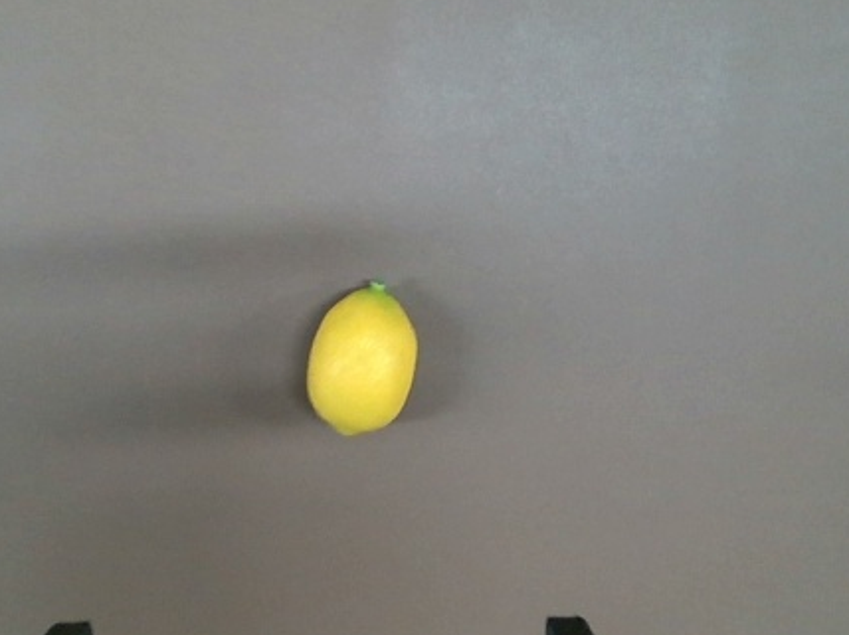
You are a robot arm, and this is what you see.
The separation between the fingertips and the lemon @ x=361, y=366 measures 26.8 centimetres.
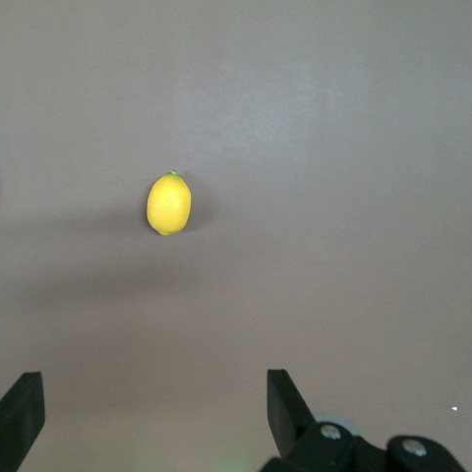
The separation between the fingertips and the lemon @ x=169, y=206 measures 37.1 centimetres.
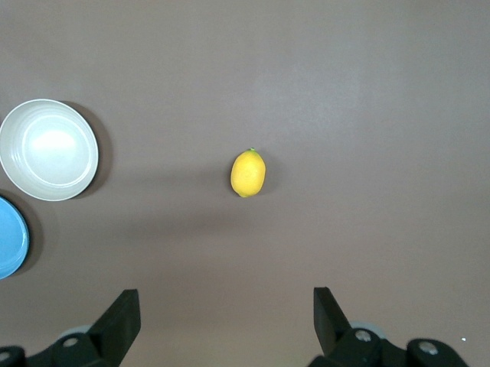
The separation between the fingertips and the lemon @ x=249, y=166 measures 37.2 centimetres.
